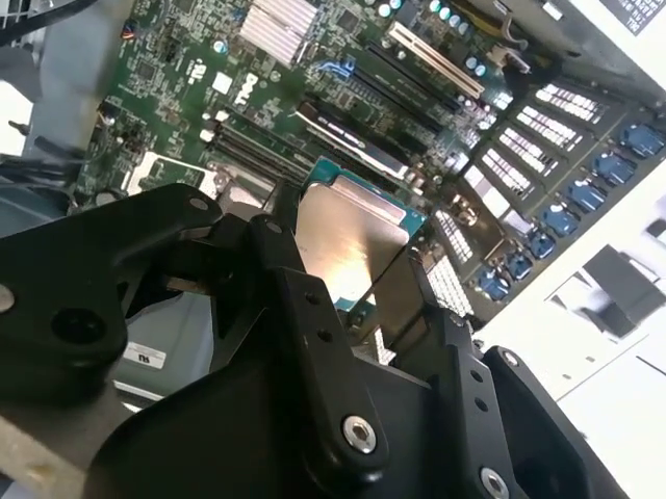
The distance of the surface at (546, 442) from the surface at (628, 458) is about 31.3 inches.
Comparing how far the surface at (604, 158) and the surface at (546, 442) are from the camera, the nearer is the surface at (546, 442).
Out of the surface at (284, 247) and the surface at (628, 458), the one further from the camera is the surface at (628, 458).
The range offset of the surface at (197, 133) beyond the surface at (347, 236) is 7.8 inches.
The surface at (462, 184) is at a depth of 14.1 inches.
